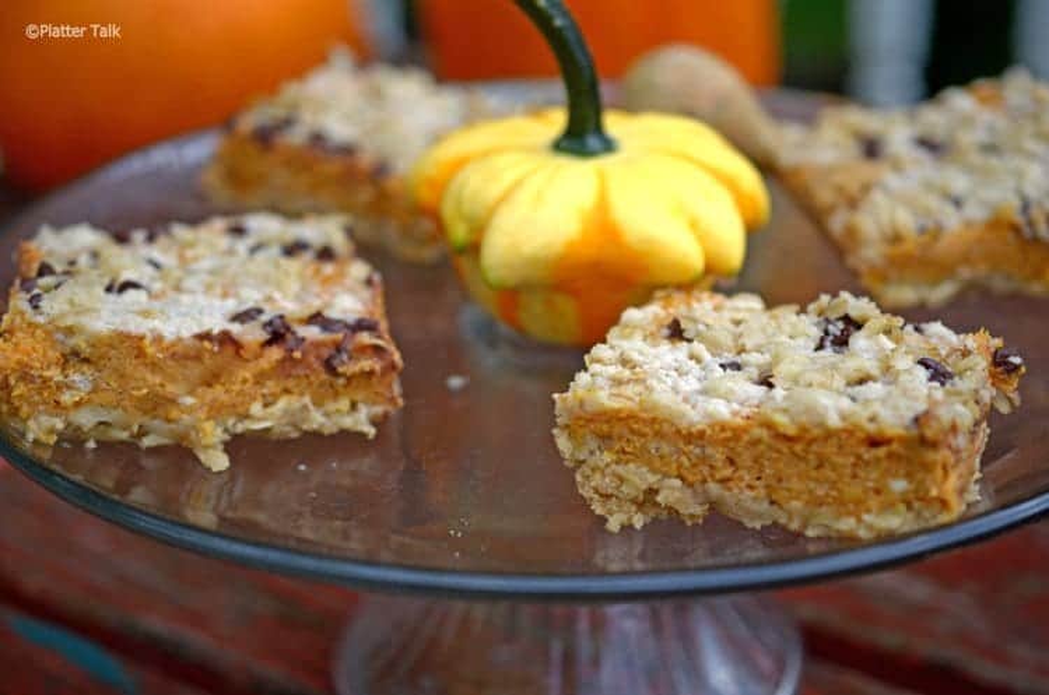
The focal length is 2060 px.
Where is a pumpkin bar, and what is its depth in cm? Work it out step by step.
Pixel: (782, 416)
Edges: (560, 416), (1017, 403)
Span in the image = sqrt((1017 - 560)**2 + (416 - 403)**2) = 457 px
Physical span ~ 6.2 cm
Depth = focal length * physical span / span in the image = 2060 * 6.2 / 457 = 27.9 cm
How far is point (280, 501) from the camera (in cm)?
28.2
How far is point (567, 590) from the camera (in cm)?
25.7
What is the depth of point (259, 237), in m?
0.341
